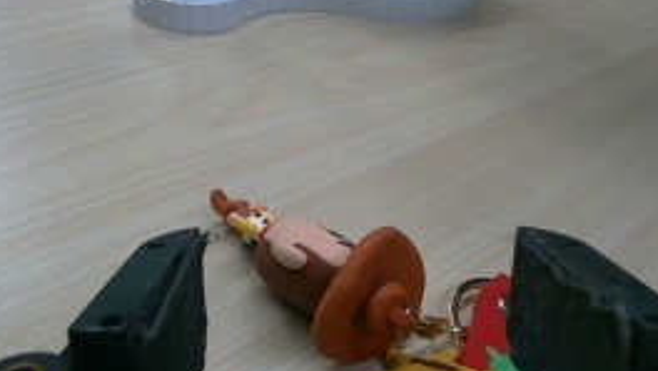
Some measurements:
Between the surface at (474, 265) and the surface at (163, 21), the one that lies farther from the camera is the surface at (163, 21).
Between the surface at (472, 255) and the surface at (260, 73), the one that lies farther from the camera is the surface at (260, 73).
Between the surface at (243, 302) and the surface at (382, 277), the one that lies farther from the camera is the surface at (243, 302).
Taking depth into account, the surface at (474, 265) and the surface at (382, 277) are 6cm apart.
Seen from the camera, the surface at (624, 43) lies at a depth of 37cm.
